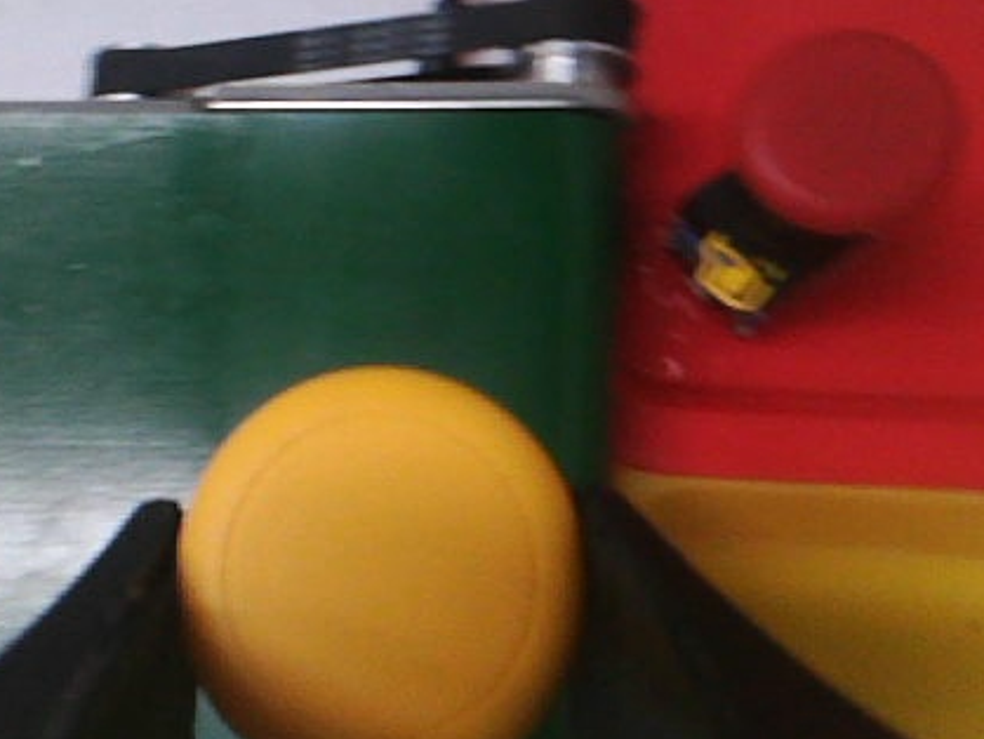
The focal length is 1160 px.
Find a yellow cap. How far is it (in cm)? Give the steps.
Location: (377, 549)
Opposite edges: (182, 581), (580, 581)
Size in the image = 580 - 182 = 398 px
Real size ~ 3.5 cm
Distance = focal length * real size / size in the image = 1160 * 3.5 / 398 = 10.2 cm
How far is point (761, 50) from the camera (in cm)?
29.0
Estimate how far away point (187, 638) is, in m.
0.102
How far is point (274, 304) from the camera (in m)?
0.209
